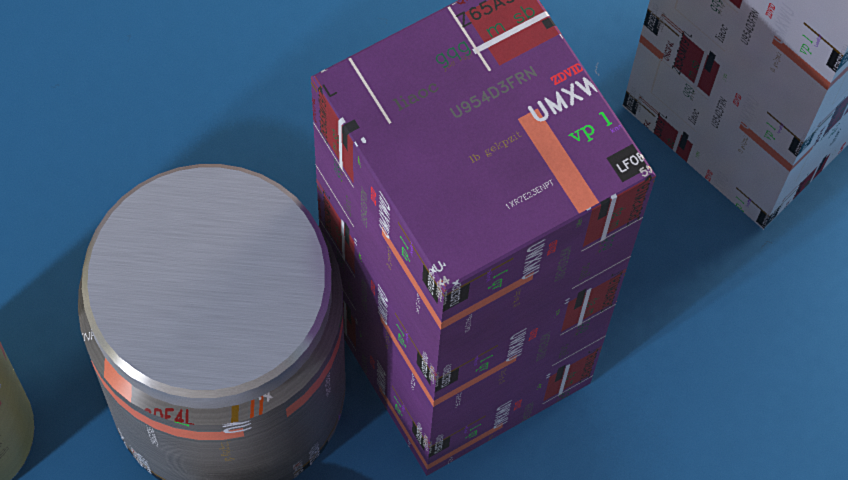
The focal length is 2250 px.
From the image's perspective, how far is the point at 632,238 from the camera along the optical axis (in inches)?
26.41

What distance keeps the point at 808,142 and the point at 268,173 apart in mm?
202

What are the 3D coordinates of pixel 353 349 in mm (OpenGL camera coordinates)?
(-25, -39, -807)

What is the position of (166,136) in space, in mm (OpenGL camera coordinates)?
(-96, 39, -842)

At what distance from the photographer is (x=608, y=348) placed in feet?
2.680

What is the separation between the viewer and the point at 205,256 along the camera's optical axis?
698 millimetres

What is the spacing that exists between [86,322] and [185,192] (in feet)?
0.170

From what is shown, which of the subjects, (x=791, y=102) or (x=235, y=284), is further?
(x=791, y=102)

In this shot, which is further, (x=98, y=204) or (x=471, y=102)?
(x=98, y=204)

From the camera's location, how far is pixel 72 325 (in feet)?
2.674

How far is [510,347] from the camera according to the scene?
70.4 cm

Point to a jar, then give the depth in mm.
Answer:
(215,325), 690 mm

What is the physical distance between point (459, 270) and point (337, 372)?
0.142 metres

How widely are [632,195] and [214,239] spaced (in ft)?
0.467

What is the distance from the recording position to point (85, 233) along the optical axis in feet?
2.716

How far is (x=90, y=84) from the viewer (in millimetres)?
849

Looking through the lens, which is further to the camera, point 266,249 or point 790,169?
point 790,169

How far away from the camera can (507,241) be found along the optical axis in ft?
2.027
